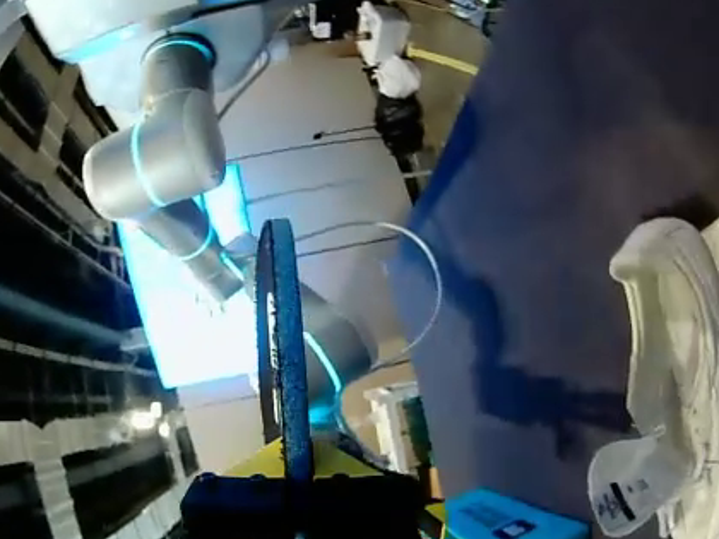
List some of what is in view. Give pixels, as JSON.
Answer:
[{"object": "shoe", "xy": [685, 377]}, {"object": "insole", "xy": [278, 344]}]

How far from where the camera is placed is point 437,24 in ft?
5.569

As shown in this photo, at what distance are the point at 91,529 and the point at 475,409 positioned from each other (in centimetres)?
530.4

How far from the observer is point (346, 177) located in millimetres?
2481

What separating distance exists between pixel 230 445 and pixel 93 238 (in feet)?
15.988

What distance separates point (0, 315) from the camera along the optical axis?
2.603 meters

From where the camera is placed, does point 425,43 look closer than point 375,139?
Yes

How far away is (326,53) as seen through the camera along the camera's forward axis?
263.4 centimetres

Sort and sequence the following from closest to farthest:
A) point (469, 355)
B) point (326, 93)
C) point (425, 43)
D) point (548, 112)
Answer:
point (548, 112)
point (469, 355)
point (425, 43)
point (326, 93)

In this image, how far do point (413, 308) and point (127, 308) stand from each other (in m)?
5.971

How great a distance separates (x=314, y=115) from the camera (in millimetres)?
2520

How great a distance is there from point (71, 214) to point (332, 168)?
4.628 m

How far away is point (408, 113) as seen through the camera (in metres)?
2.256

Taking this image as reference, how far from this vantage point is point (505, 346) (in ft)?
1.803

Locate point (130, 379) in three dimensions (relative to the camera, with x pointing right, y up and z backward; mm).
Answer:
(-3811, -1818, -5010)

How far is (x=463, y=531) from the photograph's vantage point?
0.462 m

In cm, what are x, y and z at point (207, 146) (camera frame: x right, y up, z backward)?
(-17.8, 15.3, -39.4)

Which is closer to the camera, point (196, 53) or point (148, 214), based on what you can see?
point (148, 214)
